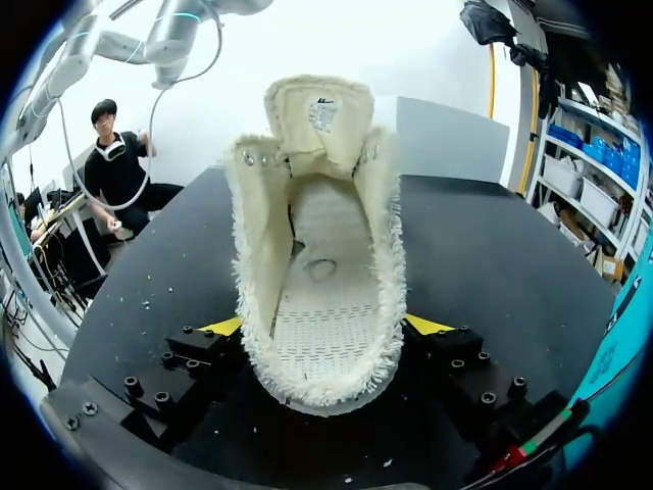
Q: which one closer to camera, the surface at (488, 315) or the surface at (394, 385)?
A: surface at (394, 385)
Q: How far does the tongue located at (317, 113) lie from the point of view of this shot in inches?
A: 6.0
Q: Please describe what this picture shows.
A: A cream-coloured shoe with frayed edges rests on a dark table in front of a black gripper with yellow tips, while a robotic arm, a seated person and storage shelves appear in the background.
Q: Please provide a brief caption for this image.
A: Frayed shoe before a robotic gripper in a workshop
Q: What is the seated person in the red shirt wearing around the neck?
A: White headphones, but the shirt is black.
Q: Distance, the tongue located at (317, 113) to the shoe located at (321, 265) in inches?
A: 4.7
